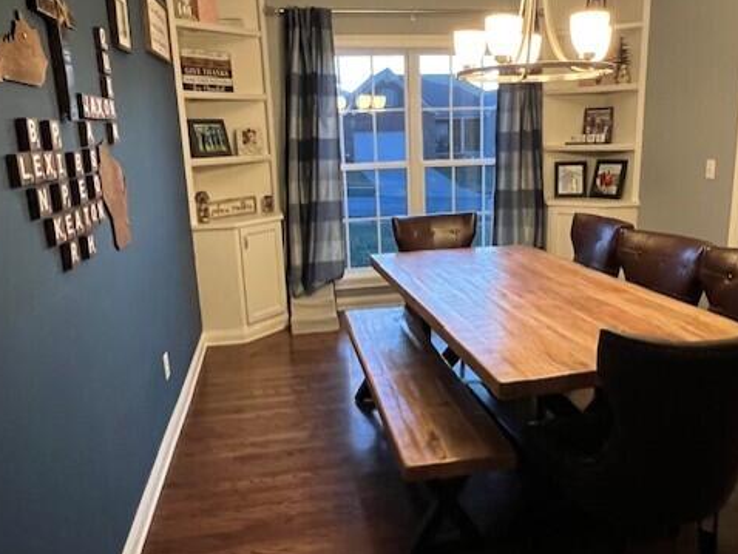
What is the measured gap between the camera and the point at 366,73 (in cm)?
436

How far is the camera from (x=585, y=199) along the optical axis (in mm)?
4464

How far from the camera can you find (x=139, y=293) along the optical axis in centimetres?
240

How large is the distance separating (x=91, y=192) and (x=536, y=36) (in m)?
1.70

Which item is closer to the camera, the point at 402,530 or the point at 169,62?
the point at 402,530

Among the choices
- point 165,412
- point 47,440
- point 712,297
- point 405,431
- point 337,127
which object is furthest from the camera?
point 337,127

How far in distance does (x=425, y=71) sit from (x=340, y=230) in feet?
4.53

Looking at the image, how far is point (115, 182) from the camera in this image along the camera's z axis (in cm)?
209

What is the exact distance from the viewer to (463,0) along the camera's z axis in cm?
423

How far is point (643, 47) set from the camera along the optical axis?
401 cm

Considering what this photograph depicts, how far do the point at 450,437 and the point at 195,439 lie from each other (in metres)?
1.50

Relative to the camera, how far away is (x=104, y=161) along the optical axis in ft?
6.49

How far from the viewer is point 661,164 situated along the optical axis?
398 cm

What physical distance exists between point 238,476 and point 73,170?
4.65 feet

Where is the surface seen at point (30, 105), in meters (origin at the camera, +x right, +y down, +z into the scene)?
(-0.81, -0.41, 1.44)

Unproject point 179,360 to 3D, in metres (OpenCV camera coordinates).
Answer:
(-0.99, 0.44, 3.16)

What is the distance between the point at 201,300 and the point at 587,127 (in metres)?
3.16

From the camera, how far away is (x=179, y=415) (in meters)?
2.96

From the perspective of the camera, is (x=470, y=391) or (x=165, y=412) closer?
(x=470, y=391)

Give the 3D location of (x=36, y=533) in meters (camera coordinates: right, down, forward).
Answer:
(-0.72, 0.55, 1.32)

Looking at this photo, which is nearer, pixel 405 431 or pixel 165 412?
pixel 405 431

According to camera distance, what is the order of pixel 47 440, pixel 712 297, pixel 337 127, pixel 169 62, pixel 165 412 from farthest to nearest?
1. pixel 337 127
2. pixel 169 62
3. pixel 165 412
4. pixel 712 297
5. pixel 47 440

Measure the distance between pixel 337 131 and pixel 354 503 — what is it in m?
2.68
